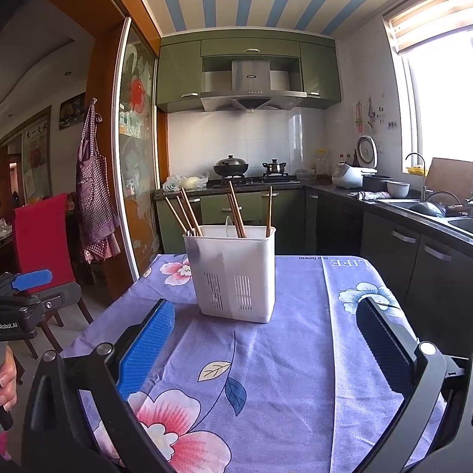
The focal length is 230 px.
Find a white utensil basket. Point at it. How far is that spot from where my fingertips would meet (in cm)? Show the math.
Where the fingertips would meet: at (264, 302), depth ≈ 12.9 cm
White utensil basket: at (233, 271), depth ≈ 34.2 cm
Ahead = object depth − fingertip depth = 34.2 − 12.9 = 21.3 cm
Right of the fingertips ≈ -4.7 cm
Down from the fingertips ≈ 1.2 cm
Total distance = √(ahead² + right² + down²) = √(21.3² + (-4.7)² + 1.2²) = 21.8 cm
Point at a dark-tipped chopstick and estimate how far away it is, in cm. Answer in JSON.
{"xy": [269, 232], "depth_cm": 34.6}
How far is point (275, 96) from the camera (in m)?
1.681
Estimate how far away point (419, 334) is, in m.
0.632
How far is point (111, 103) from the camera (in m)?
0.915
